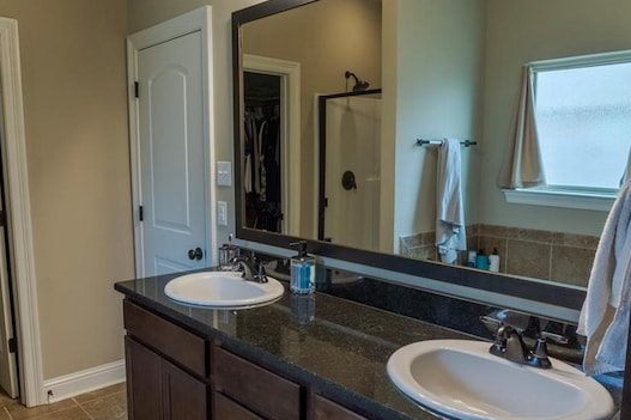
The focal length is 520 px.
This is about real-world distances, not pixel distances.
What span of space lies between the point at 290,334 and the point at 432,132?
0.76 metres

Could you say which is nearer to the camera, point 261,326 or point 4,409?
point 261,326

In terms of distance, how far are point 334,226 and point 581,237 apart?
897mm

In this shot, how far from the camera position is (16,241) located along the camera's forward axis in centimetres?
274

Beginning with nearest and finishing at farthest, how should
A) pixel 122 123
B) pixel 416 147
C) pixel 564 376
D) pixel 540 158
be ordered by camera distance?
pixel 564 376 < pixel 540 158 < pixel 416 147 < pixel 122 123

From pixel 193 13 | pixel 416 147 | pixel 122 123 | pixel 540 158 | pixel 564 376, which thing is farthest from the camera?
pixel 122 123

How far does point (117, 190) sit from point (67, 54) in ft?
2.60

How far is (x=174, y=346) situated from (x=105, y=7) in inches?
83.0

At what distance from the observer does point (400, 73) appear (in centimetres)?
174

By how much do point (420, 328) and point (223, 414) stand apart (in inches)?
26.2

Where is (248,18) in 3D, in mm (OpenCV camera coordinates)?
(-289, -823, 2267)

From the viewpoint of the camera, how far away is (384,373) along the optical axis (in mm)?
1254

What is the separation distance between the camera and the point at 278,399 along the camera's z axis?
137 cm

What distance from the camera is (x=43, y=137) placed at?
277 centimetres

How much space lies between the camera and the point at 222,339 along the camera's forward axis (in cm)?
155

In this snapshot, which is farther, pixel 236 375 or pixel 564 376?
pixel 236 375

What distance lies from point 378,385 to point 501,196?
0.68m

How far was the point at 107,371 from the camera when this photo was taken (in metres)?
3.14

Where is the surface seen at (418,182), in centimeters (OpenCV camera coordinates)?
(34, -9, 172)

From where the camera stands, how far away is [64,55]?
2.82 meters

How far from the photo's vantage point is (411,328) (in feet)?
5.24

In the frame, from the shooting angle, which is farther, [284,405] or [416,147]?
[416,147]

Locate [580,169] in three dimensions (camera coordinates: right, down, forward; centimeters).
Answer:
(68, -10, 136)
